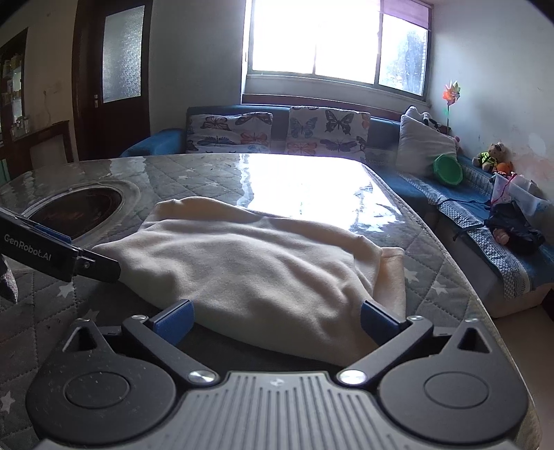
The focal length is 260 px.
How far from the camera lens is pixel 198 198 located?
0.292 meters

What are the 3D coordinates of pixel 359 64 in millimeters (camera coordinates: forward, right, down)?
(2213, 902, -1927)

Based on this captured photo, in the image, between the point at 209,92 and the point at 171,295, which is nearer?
the point at 171,295

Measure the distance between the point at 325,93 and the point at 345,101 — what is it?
0.750ft

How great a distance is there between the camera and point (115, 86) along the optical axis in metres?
1.815

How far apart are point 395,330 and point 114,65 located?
2884mm

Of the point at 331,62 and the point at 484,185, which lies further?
the point at 331,62

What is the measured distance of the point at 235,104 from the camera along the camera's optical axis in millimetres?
1789

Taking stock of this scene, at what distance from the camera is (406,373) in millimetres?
53

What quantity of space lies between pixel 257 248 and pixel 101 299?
15.8cm

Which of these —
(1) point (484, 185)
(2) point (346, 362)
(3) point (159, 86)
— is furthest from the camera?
(3) point (159, 86)

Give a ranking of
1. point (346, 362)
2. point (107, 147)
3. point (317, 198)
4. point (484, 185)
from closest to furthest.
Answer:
1. point (346, 362)
2. point (317, 198)
3. point (484, 185)
4. point (107, 147)

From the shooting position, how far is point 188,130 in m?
1.645

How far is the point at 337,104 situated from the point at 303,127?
778 mm

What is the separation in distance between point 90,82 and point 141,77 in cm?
75.4

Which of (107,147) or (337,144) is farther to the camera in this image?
(107,147)

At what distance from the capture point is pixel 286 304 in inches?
6.97

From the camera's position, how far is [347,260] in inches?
8.79

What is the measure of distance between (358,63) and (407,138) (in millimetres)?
1236

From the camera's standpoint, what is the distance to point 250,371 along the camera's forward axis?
0.514ft

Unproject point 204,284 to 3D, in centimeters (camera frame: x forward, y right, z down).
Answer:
(19.3, -5.6, 3.4)

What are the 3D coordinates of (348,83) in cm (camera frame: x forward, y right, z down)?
(225.6, 75.8, -165.4)

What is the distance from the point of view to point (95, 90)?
5.686 feet
